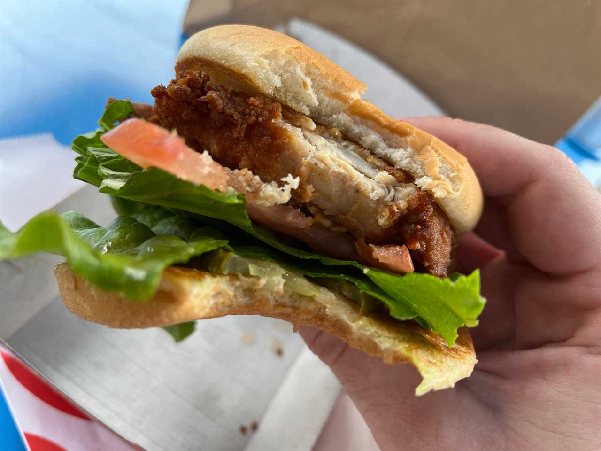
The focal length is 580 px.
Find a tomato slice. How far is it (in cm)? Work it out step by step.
Position in the image: (165, 152)
Endpoints: (111, 130), (227, 179)
Apparent size = √((227 - 111)² + (179 - 130)²) = 126 px
Physical size ≈ 3.0 cm
Distance = focal length · physical size / apparent size = 580 · 3.0 / 126 = 13.8 cm
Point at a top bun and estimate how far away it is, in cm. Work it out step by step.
Position in the image: (334, 107)
Endpoints: (204, 30), (481, 196)
Apparent size = √((481 - 204)² + (196 - 30)²) = 323 px
Physical size ≈ 8.7 cm
Distance = focal length · physical size / apparent size = 580 · 8.7 / 323 = 15.6 cm
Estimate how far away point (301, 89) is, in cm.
15.2
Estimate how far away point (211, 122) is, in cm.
15.5
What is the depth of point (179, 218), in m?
0.178
